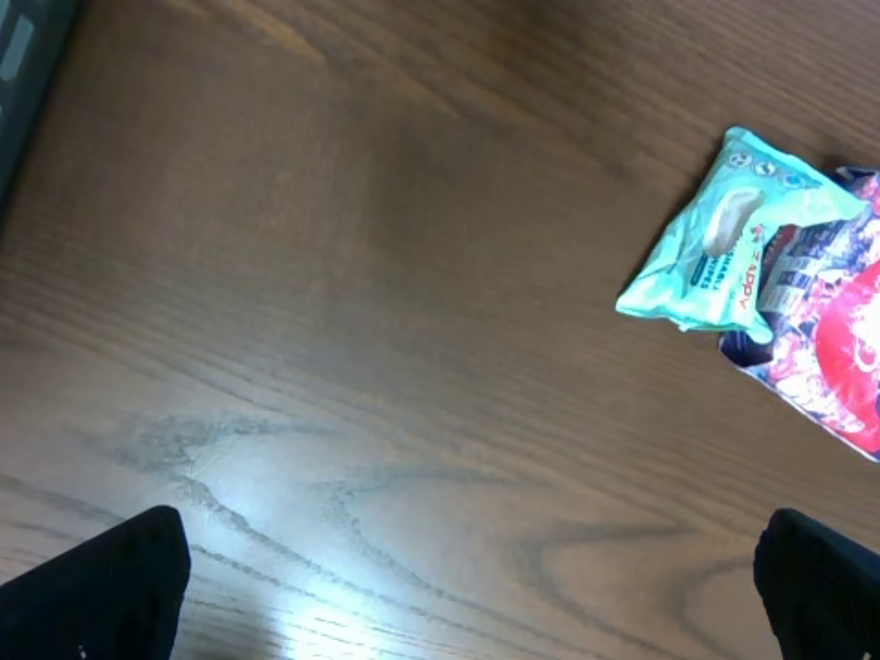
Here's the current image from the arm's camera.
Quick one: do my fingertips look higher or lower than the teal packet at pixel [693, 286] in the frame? lower
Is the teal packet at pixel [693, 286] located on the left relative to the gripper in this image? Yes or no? no
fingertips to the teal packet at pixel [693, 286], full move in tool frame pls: right by 11.8 cm / down by 4.5 cm / forward by 22.3 cm
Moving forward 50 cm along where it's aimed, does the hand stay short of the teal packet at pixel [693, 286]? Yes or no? no
